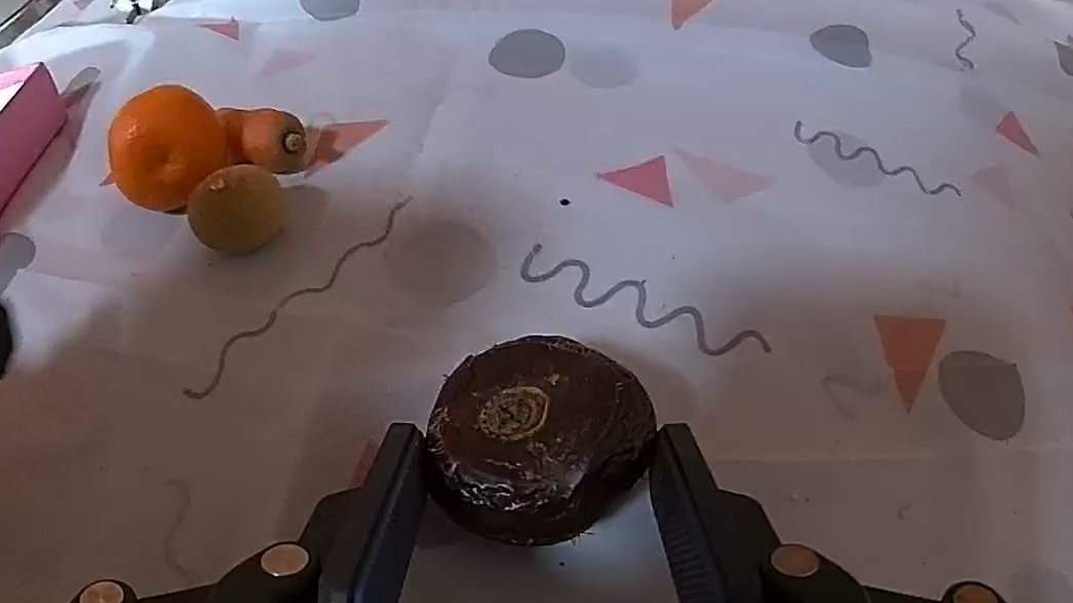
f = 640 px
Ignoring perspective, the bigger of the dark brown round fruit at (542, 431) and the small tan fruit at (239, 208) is the dark brown round fruit.
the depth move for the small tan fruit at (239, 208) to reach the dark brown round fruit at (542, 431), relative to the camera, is closer
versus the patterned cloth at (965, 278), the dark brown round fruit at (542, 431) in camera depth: closer
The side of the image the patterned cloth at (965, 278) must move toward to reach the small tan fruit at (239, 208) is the left.
